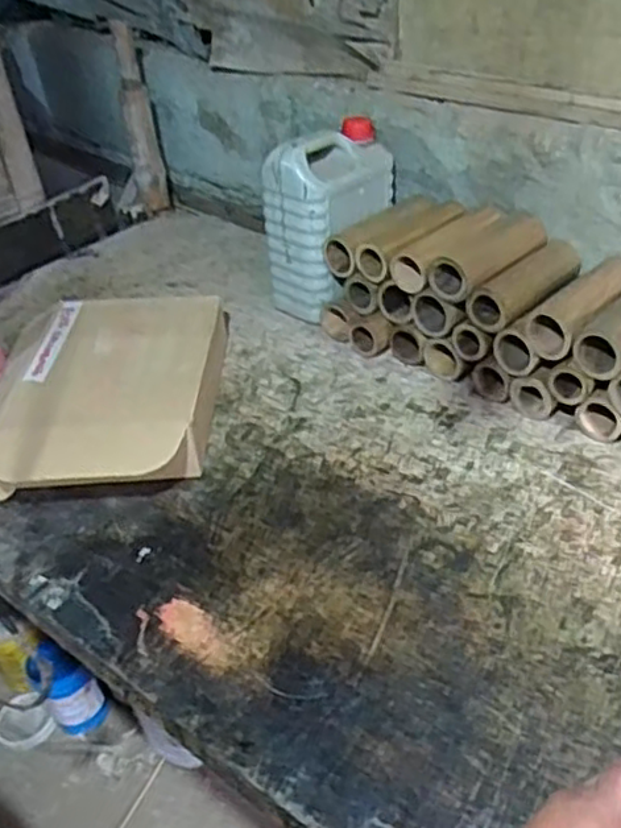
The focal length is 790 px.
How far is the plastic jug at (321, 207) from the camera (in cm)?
107.0
